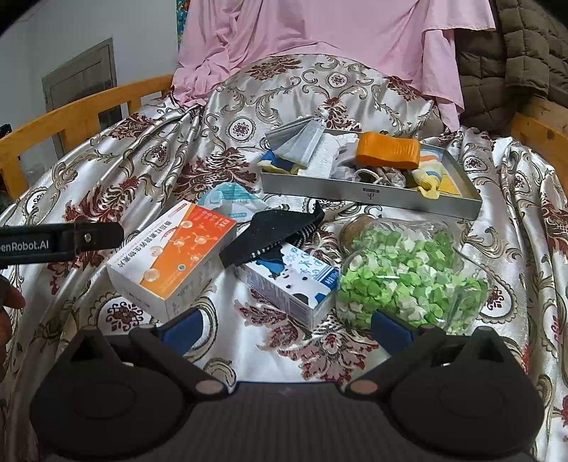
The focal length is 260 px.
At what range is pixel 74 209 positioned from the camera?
25.3cm

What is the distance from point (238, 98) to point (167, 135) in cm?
24.2

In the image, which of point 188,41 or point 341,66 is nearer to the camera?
point 341,66

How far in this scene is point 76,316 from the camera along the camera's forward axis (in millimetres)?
158

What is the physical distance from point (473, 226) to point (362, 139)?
20.3 cm

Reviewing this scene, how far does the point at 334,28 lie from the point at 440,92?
1.600 ft

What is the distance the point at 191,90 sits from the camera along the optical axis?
27.53 inches

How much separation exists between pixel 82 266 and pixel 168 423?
0.822 feet

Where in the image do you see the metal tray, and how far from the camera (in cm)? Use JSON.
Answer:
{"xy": [369, 193], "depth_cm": 35.4}

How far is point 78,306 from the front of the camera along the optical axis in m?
0.166

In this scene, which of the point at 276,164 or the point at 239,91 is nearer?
the point at 276,164

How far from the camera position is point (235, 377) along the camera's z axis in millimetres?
176

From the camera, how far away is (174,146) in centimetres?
41.7

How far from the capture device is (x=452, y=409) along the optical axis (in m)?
0.041

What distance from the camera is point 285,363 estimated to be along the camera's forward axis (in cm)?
19.4

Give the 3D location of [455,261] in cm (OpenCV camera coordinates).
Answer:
(14.7, 1.3, 19.7)

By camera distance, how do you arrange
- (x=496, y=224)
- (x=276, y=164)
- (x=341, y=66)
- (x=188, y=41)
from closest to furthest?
(x=496, y=224) < (x=276, y=164) < (x=341, y=66) < (x=188, y=41)

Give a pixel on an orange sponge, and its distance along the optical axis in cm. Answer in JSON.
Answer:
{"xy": [389, 151], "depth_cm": 34.6}

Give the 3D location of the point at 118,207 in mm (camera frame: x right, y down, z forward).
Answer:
(-214, -50, 280)
